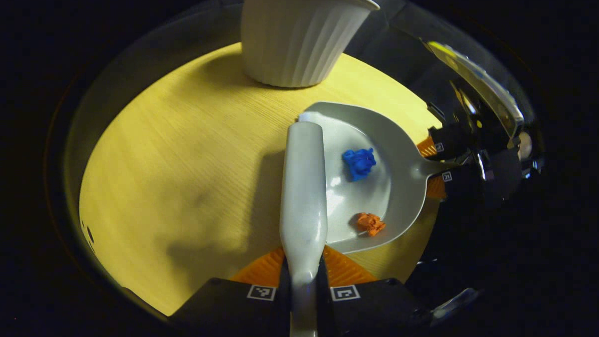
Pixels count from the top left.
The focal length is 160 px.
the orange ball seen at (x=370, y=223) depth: 15.5 cm.
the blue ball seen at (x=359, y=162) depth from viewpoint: 17.2 cm.
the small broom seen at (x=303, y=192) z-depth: 11.6 cm.
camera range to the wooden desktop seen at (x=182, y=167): 15.9 cm.
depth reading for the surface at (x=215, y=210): 15.1 cm.
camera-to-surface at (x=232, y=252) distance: 13.9 cm.
